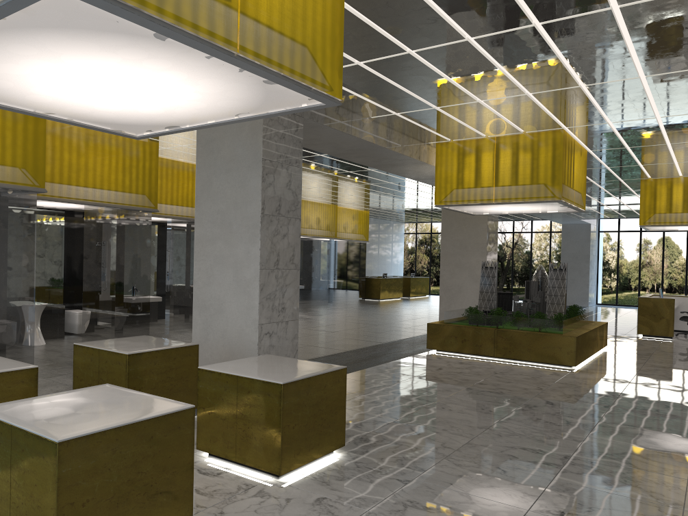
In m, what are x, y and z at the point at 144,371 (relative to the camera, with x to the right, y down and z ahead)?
(-2.87, 1.67, 8.09)

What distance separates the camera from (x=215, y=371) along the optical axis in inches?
277

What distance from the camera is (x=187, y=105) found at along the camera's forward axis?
236 inches

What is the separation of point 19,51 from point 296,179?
7528mm

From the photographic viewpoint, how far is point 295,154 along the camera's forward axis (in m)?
11.5

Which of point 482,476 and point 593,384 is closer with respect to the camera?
point 482,476

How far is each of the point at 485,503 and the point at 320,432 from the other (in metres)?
1.91

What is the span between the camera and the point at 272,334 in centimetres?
1090

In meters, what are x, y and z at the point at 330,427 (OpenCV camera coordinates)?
(-0.18, 2.16, 7.58)

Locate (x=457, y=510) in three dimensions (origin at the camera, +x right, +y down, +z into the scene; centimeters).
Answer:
(112, 260, 643)

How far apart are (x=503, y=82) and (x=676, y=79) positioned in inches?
114

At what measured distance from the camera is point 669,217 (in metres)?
24.9

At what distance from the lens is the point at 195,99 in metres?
5.78

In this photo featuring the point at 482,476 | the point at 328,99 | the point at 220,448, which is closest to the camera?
the point at 328,99

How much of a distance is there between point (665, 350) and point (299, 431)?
17.8 metres

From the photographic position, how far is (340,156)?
16162 millimetres

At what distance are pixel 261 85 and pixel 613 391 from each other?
438 inches

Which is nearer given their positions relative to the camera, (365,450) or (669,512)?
(669,512)

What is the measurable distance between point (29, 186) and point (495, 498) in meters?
9.89

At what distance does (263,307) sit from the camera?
10.6 meters

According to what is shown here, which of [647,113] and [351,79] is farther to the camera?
[647,113]

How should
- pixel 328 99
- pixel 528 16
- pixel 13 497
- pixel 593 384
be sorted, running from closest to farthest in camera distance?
1. pixel 13 497
2. pixel 328 99
3. pixel 528 16
4. pixel 593 384

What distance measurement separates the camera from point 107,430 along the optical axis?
436 cm
